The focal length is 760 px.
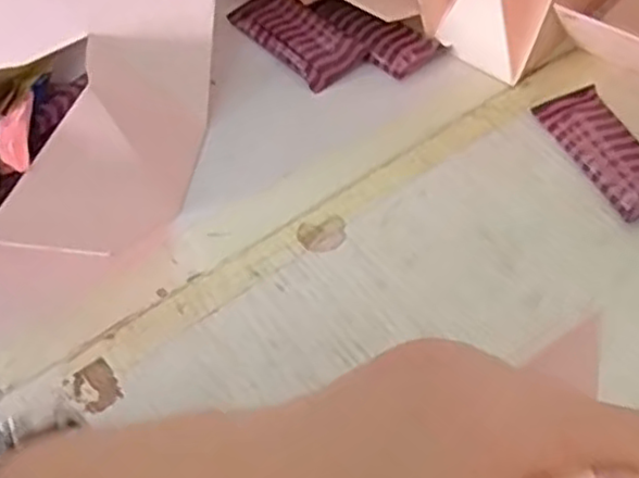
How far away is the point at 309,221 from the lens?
0.42 m

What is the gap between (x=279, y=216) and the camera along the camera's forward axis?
1.382ft

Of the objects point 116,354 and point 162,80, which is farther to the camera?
point 162,80

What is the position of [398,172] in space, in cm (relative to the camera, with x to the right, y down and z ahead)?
(4.6, -3.9, 43.7)

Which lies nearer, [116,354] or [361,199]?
[116,354]

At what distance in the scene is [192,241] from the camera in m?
0.42

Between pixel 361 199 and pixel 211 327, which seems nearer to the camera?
pixel 211 327

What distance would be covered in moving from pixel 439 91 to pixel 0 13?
0.928ft

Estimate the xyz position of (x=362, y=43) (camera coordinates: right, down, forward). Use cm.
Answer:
(2.8, -12.7, 48.9)

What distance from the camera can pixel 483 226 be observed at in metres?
0.41

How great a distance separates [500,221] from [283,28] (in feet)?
0.66

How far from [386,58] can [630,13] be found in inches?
6.01

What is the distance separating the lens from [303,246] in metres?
0.41

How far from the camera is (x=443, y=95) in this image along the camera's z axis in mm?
472

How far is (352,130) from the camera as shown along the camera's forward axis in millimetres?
459

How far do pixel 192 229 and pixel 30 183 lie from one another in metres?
0.09

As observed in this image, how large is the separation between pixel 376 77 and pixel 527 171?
4.57 inches

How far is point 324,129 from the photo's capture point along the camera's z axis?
1.509ft

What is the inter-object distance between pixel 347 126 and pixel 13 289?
8.27 inches

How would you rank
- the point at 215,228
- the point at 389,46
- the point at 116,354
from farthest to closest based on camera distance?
1. the point at 389,46
2. the point at 215,228
3. the point at 116,354

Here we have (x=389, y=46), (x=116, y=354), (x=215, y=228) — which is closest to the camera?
(x=116, y=354)

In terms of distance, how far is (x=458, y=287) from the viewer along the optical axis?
39.0 centimetres

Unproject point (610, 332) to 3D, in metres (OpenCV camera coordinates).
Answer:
(0.142, 0.046, 0.366)
